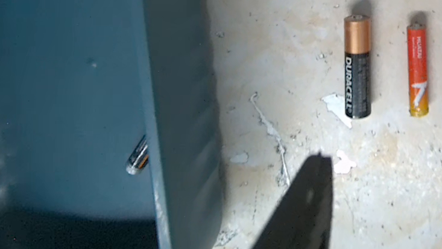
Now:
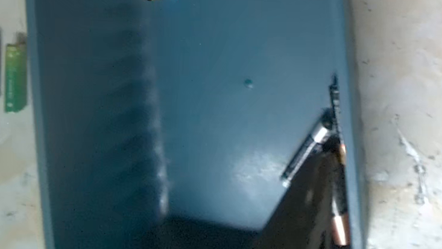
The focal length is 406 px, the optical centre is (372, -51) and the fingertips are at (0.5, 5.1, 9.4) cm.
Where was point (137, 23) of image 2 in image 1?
out of view
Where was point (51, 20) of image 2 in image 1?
out of view
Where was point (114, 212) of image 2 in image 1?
out of view
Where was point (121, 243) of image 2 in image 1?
out of view
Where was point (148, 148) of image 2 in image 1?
out of view
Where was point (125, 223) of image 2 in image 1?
out of view
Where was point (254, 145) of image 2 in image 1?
[100, 129]
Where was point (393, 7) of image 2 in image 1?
out of view
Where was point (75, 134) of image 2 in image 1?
out of view
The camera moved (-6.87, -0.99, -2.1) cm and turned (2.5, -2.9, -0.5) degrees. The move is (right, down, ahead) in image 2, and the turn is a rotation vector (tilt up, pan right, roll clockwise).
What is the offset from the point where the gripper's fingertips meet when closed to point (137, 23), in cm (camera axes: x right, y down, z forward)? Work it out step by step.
Match in image 1: out of view, so can't triangulate
Estimated depth ≈ 25.9 cm
Right of the camera ≈ -15.0 cm
Down from the camera ≈ 4.4 cm
Offset = (right, down, depth) − fingertips = (-15.0, 4.4, 25.9) − (0.5, 5.1, 9.4) = (-15.5, -0.7, 16.5) cm
Would closing now pinch that exact spot? no
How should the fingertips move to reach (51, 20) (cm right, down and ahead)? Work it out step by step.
Match in image 1: out of view, so can't triangulate
Estimated depth ≈ 20.7 cm
Right of the camera ≈ -16.4 cm
Down from the camera ≈ 3.4 cm
Offset = (right, down, depth) − fingertips = (-16.4, 3.4, 20.7) − (0.5, 5.1, 9.4) = (-16.9, -1.7, 11.3) cm
Would closing now pinch that exact spot? no
